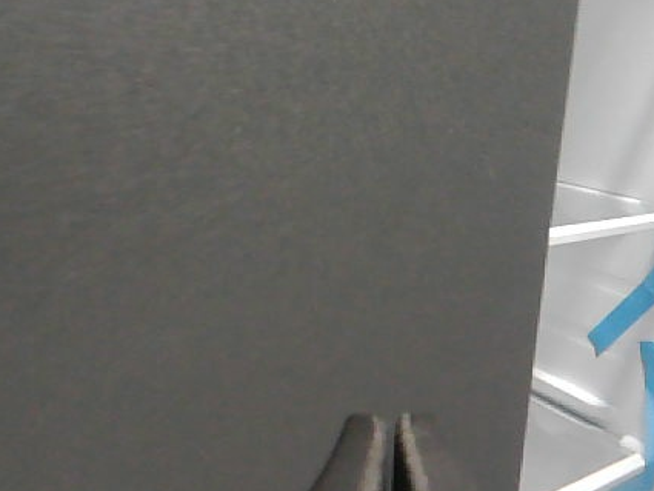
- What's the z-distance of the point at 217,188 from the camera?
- 24.4cm
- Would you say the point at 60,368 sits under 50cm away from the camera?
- yes
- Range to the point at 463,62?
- 29.0cm
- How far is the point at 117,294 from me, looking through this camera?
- 23.3cm
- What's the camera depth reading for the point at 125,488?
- 24.9cm
